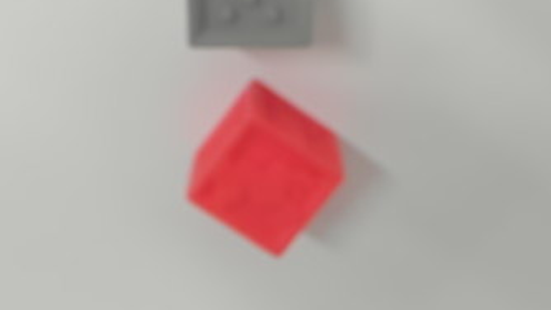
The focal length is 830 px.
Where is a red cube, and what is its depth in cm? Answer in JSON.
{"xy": [268, 170], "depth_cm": 38.5}
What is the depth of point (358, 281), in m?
0.460
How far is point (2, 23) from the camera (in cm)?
41.8
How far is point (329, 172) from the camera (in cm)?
38.5
